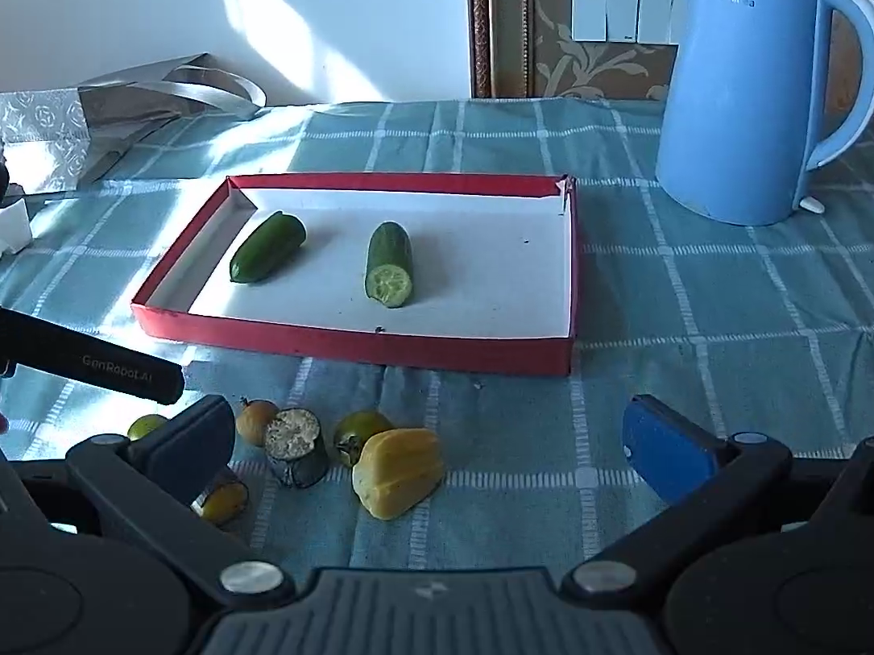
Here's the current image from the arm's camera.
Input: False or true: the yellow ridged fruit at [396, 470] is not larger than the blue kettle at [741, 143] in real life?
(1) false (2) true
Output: 2
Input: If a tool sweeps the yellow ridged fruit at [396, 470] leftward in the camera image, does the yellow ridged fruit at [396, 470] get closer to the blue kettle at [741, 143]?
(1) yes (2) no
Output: 2
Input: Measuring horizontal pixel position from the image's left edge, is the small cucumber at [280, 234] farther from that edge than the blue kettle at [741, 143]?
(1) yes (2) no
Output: 2
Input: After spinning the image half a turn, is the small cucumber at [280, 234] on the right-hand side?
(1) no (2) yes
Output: 2
